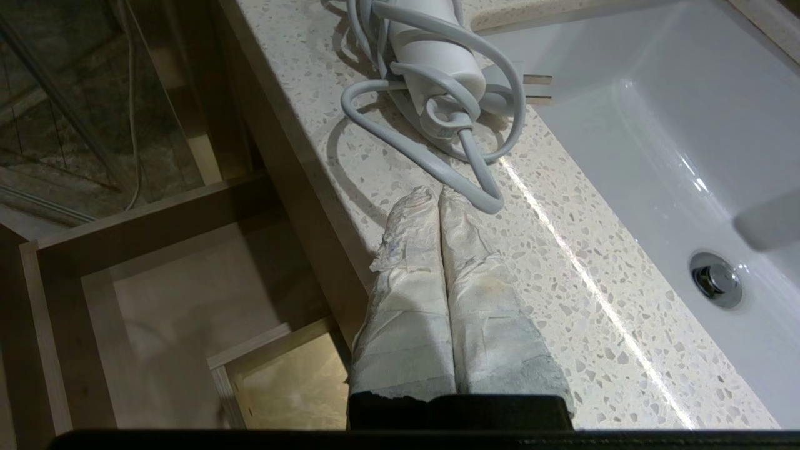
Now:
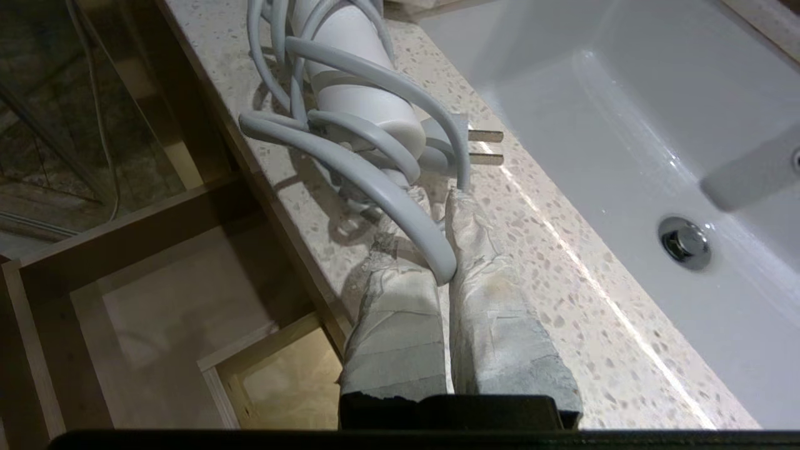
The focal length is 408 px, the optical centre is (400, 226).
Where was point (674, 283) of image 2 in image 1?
[703, 319]
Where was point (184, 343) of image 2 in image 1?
[191, 337]
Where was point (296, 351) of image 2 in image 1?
[299, 354]
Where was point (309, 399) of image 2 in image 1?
[308, 402]
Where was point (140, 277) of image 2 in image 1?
[153, 267]
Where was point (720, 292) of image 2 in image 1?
[750, 333]
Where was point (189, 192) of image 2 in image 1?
[209, 187]
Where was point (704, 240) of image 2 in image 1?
[735, 279]
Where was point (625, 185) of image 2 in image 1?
[658, 216]
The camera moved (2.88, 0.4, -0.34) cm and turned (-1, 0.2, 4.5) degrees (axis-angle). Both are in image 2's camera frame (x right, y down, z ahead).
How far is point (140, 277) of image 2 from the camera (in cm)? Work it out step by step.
Match in image 1: (153, 267)
Lens distortion: small
Corrected for the turn = (153, 267) rotated by (1, -0.2, -4.5) degrees = (155, 279)
Shift in x = 155 - 140 = 15 px
Pixels from centre = 155 - 400 = -245 px
Depth = (focal length · move right - pixels from centre · move ahead) / shift = (408 · 2.88 - (-245) · (-0.34)) / 15 = (1175.04 - 83.3) / 15 = 1091.74 / 15 = 72.8 cm
